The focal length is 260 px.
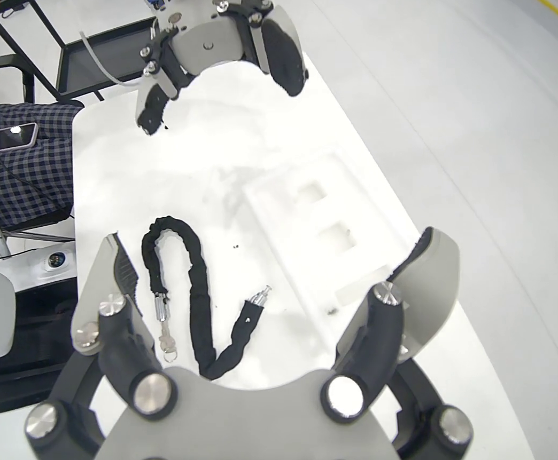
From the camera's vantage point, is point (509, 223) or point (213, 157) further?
point (509, 223)

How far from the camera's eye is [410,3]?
163.9cm

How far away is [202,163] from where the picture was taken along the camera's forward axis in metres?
0.506

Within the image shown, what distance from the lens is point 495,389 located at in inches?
14.82

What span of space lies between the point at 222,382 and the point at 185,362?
65 mm

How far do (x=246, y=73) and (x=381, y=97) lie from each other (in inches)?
40.30

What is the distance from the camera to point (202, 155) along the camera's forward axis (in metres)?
0.512

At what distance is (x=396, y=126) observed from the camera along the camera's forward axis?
4.168ft

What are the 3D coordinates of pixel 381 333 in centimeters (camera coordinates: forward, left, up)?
(7.6, -2.9, -3.0)

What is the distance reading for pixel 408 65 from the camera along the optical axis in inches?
55.98

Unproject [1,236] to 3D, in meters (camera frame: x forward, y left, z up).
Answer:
(0.603, 0.753, -0.020)

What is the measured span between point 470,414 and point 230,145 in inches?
23.64

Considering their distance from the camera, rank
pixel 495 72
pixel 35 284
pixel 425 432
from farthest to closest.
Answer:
pixel 495 72 → pixel 35 284 → pixel 425 432

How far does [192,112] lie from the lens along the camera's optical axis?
1.809 ft

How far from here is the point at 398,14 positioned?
1.593 meters

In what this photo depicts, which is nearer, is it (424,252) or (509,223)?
(424,252)

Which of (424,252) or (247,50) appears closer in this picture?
(424,252)

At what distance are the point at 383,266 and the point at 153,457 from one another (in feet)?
1.341

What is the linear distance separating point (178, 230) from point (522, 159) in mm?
1590

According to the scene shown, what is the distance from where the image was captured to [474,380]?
381mm

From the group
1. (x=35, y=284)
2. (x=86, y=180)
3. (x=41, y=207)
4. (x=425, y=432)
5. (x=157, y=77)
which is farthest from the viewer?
(x=35, y=284)

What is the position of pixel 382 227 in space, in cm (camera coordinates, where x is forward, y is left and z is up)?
(43.3, -16.9, 0.4)

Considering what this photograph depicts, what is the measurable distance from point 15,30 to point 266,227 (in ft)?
9.153
